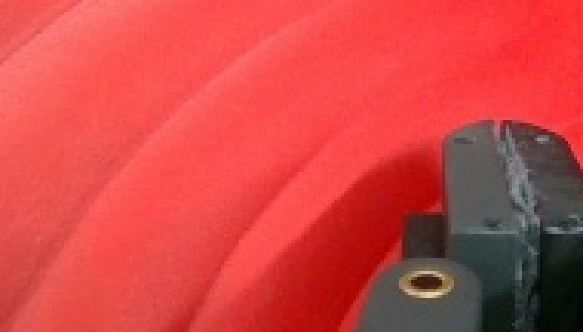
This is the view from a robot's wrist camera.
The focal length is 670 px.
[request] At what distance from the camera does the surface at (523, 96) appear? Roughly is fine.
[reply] 14 centimeters.
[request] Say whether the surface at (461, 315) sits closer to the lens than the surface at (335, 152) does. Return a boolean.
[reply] True
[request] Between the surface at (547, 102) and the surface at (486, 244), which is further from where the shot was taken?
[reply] The surface at (547, 102).
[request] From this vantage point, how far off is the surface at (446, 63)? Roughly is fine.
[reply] 14 centimeters.
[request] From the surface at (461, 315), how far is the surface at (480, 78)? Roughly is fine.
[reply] 9 centimeters.
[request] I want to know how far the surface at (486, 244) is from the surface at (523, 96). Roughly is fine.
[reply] 7 centimeters.
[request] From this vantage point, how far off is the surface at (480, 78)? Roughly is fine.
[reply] 14 centimeters.
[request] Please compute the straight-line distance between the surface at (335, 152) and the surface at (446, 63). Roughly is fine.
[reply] 3 centimeters.
